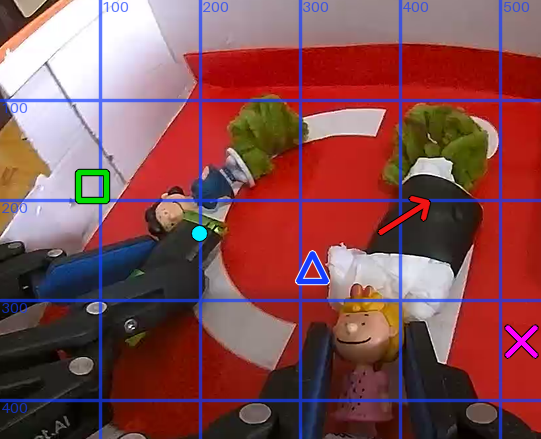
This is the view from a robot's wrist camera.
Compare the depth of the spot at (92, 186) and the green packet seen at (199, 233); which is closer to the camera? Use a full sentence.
Looking at the spot at (92, 186) and the green packet seen at (199, 233), what sits nearer the lens is the green packet seen at (199, 233).

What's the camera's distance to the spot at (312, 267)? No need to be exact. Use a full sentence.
The z-distance from the camera to the spot at (312, 267) is 156 millimeters.

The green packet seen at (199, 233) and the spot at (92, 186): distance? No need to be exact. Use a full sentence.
Measured point to point, the green packet seen at (199, 233) and the spot at (92, 186) are 100 millimeters apart.

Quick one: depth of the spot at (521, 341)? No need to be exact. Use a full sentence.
The camera sees the spot at (521, 341) at a depth of 107 millimeters.

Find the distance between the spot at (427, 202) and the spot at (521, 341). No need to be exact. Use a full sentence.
The actual distance between the spot at (427, 202) and the spot at (521, 341) is close to 57 millimeters.

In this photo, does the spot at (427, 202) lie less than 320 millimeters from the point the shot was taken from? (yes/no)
yes

